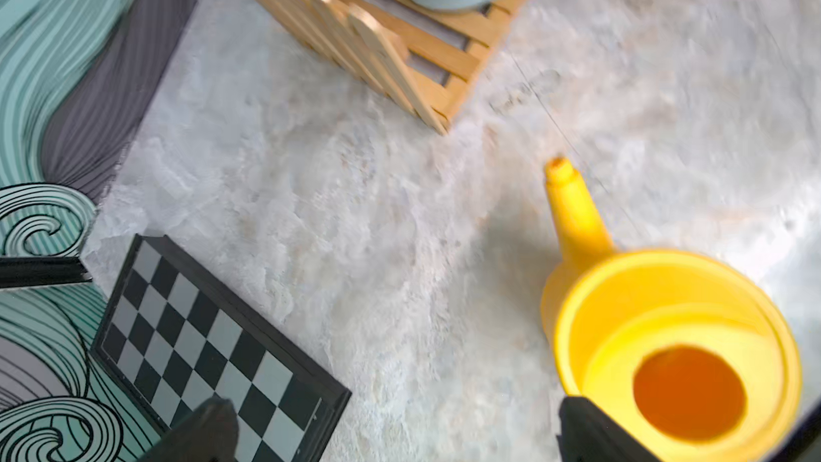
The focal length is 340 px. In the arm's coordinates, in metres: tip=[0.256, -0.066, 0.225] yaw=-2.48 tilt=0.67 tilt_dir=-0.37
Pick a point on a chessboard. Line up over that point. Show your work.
Chessboard: at (185, 345)
Spot straight below the gripper: (488, 306)
Gap right in the picture ≈ -0.316 m
Gap up in the picture ≈ -0.049 m
Picture right, in the arm's axes = (cos(yaw), sin(yaw)) = (cos(-2.48), sin(-2.48)) = (-0.789, -0.614)
Picture up, in the arm's axes = (-sin(yaw), cos(yaw)) = (0.614, -0.789)
Move = gap right × picture right + gap up × picture up = -0.316 × (-0.789, -0.614) + (-0.049) × (0.614, -0.789) = (0.219, 0.233) m
Goal = tip + move = (0.256, -0.066) + (0.219, 0.233) = (0.475, 0.167) m
Distance to move = √(0.219² + 0.233²) = 0.320 m
Lined up before moving (within 0.02 m)? 0.320 ≥ 0.02, so no
